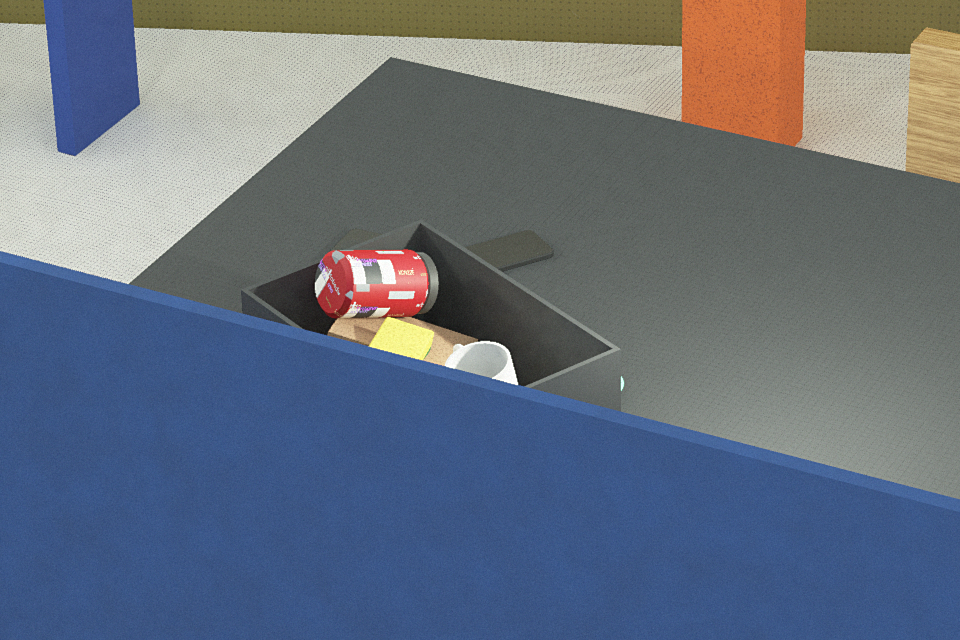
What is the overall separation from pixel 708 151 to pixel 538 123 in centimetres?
24.1

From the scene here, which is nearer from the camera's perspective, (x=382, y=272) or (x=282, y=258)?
(x=382, y=272)

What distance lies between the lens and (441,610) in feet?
12.610

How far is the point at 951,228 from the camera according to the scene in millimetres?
4689

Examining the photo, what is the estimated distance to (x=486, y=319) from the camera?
4.339 meters

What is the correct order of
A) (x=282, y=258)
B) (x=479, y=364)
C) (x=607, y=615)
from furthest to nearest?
(x=282, y=258) → (x=479, y=364) → (x=607, y=615)

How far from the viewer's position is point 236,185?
6442mm

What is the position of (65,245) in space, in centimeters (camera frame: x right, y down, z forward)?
(-70.8, -12.7, 627.6)

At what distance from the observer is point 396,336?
165.90 inches

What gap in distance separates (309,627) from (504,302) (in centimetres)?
53.6

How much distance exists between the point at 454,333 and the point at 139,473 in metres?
0.519

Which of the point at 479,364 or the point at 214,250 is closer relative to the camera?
the point at 479,364

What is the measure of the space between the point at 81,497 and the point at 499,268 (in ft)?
2.616

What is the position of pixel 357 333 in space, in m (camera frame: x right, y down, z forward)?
(-0.141, 0.016, 4.241)

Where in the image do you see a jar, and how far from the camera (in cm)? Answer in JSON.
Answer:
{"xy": [376, 283], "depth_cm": 424.9}

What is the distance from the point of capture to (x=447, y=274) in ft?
14.362

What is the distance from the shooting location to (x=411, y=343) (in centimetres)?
420.8

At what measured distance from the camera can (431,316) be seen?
444.1cm
